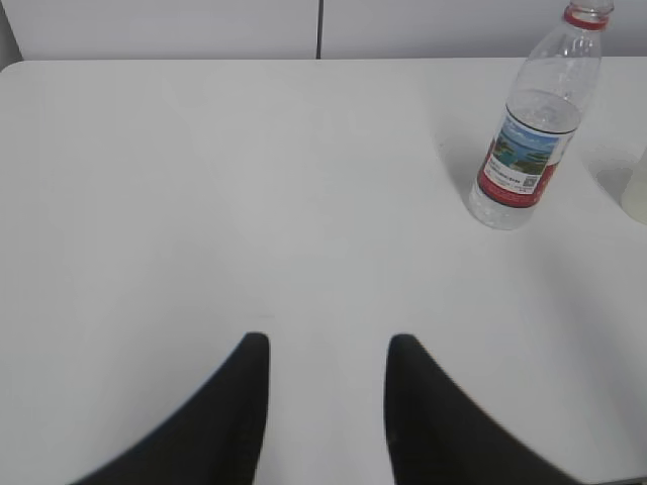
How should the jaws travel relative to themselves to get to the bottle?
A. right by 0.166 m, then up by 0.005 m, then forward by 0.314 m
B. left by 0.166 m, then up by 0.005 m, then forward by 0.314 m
A
